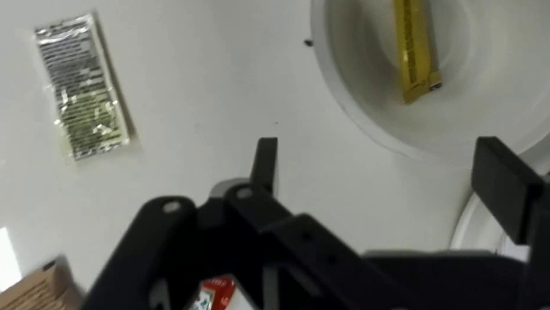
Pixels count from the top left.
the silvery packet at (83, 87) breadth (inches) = 1.4
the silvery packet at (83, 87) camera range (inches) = 9.6
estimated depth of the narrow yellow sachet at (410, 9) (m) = 0.261
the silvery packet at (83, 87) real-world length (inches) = 3.1
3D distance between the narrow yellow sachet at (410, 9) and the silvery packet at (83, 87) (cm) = 19.6
